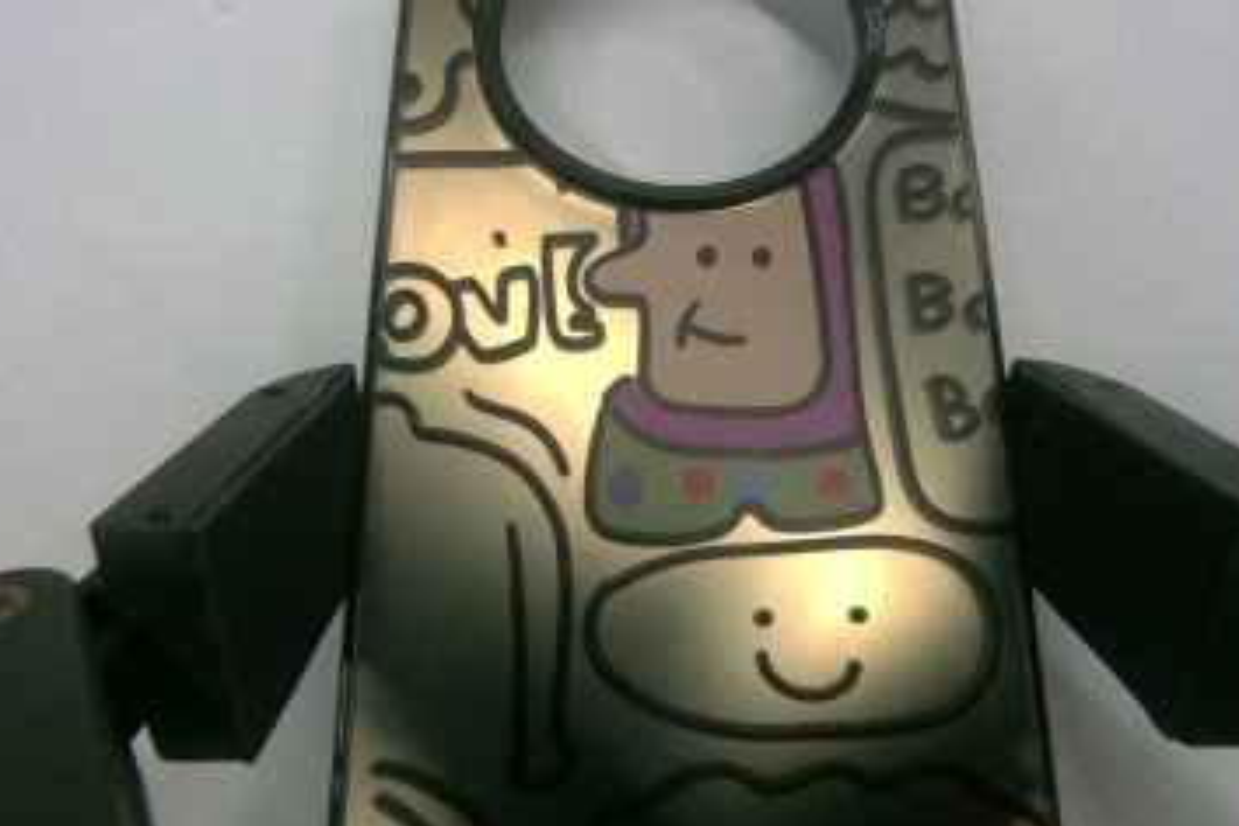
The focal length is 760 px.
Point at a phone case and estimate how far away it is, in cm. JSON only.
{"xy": [691, 631], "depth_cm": 8.3}
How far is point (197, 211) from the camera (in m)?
0.11
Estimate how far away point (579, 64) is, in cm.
11.5
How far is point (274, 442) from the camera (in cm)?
7.0
